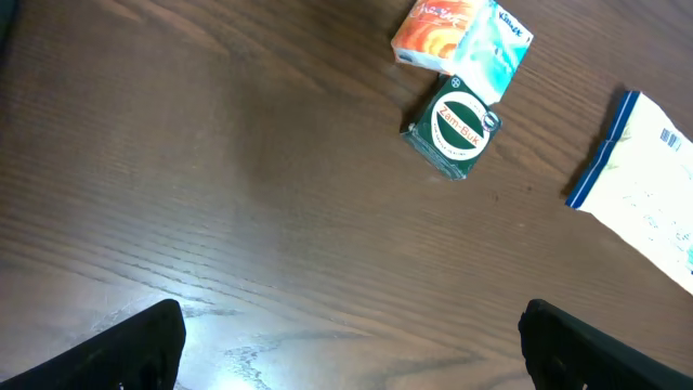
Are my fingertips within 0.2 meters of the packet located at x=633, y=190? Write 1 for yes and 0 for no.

0

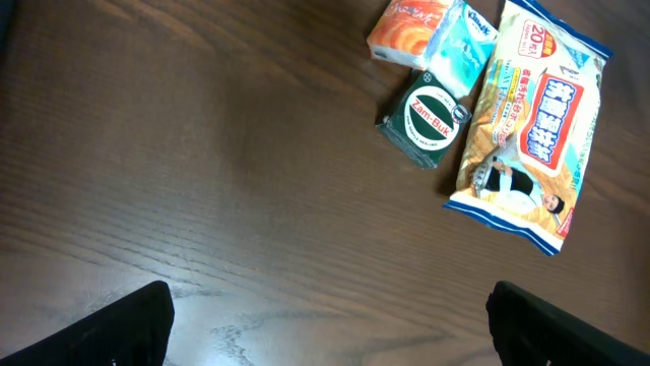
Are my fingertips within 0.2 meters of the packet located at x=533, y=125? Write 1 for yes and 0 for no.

0

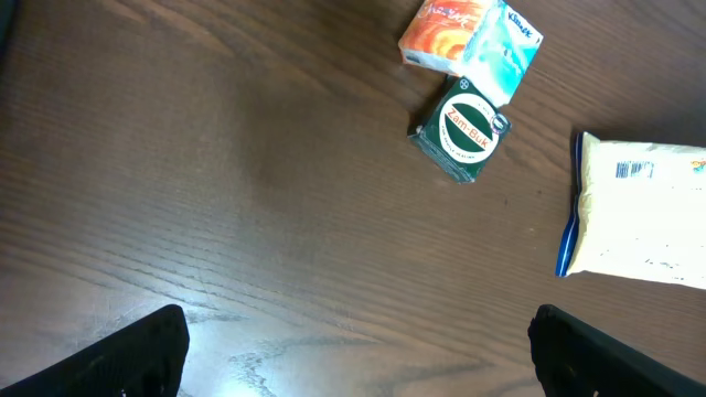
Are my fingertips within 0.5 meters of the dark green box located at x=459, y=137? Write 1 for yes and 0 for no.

1

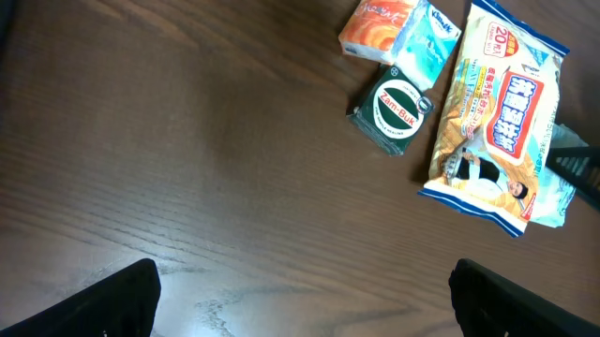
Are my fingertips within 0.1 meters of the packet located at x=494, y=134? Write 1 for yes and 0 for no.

0

